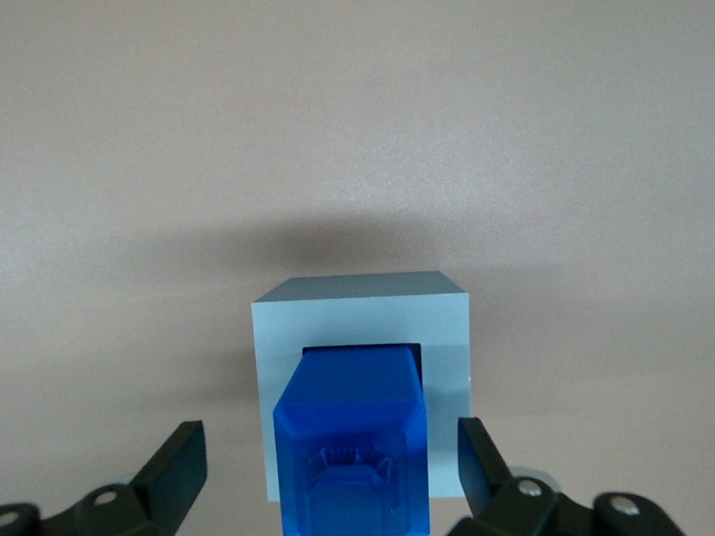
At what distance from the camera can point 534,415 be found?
263 millimetres

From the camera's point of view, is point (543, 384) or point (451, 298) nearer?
point (451, 298)

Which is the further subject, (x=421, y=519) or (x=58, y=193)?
(x=58, y=193)

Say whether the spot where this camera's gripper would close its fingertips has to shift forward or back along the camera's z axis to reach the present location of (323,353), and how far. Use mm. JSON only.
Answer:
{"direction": "forward", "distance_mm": 23}

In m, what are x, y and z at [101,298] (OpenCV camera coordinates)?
(-0.161, 0.019, 0.263)

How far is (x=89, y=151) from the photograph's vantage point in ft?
0.834

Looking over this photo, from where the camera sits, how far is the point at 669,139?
24.4cm

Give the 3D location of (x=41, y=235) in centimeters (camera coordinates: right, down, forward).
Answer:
(-19.6, -2.1, 26.0)

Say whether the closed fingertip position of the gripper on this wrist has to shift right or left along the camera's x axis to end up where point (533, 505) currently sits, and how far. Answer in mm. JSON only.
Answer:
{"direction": "right", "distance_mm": 46}

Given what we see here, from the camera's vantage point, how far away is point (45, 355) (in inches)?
10.56

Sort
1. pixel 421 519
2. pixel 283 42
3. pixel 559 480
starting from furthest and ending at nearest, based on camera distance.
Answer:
1. pixel 559 480
2. pixel 283 42
3. pixel 421 519

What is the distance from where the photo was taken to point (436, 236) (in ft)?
0.831

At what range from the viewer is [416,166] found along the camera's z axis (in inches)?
9.83

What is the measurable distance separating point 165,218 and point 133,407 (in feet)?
0.399

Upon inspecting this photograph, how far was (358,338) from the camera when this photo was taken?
0.180 meters

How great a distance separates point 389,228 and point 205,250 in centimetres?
11.1

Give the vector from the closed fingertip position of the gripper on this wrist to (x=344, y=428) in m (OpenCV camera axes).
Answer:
(0.004, -0.006, -0.026)

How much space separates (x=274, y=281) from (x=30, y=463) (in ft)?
0.660

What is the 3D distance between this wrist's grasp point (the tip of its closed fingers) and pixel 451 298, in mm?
66

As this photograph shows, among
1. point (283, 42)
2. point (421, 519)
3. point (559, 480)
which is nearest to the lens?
point (421, 519)

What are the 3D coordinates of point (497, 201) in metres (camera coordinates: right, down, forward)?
(0.079, -0.039, 0.250)

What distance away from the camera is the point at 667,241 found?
9.84 inches

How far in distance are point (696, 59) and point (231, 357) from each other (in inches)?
12.57

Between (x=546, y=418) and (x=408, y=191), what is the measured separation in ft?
0.533

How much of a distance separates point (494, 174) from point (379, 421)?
0.563ft

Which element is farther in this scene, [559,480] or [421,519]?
[559,480]

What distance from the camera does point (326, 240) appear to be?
10.06 inches
